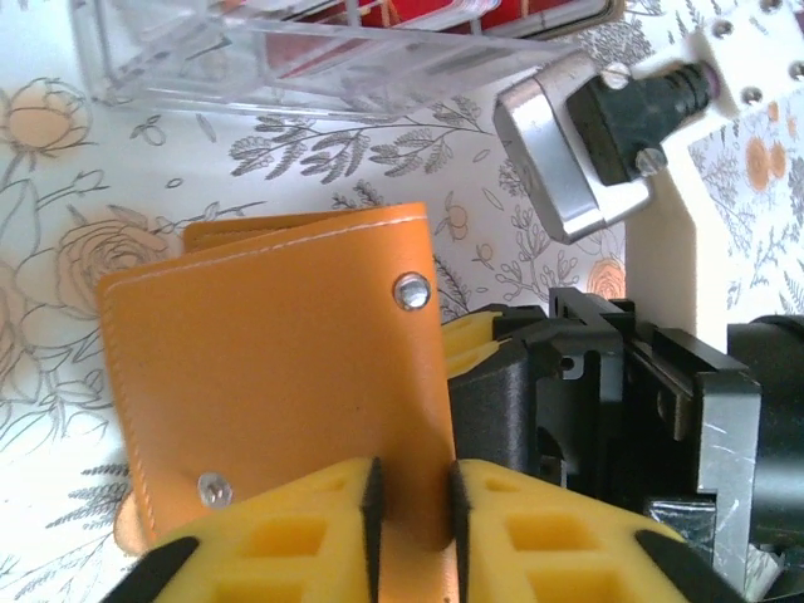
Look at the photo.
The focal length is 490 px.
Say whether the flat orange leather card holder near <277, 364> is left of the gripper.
Yep
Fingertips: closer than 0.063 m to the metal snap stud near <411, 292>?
Yep
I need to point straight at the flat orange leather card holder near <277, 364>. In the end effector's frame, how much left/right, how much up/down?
Left: 0.026 m; up: 0.021 m
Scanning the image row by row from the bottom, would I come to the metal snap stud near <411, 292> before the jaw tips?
Nope
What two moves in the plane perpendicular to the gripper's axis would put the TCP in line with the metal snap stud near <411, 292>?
Left: 0.001 m; up: 0.037 m
